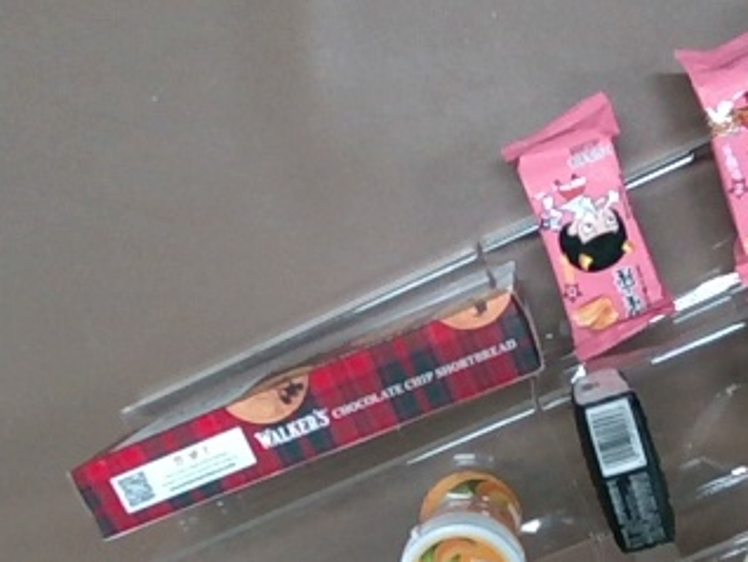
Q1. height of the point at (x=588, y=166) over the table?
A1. Its height is 6.6 centimetres.

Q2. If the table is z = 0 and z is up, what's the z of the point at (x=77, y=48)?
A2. Its height is 0.0 centimetres.

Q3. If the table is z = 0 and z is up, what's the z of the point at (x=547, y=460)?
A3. It's 4.2 centimetres up.

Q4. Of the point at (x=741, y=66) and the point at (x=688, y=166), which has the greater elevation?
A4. The point at (x=741, y=66) is higher.

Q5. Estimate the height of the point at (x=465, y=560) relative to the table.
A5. Its height is 16.9 centimetres.

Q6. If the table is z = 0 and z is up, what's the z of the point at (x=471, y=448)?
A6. It's 3.3 centimetres up.

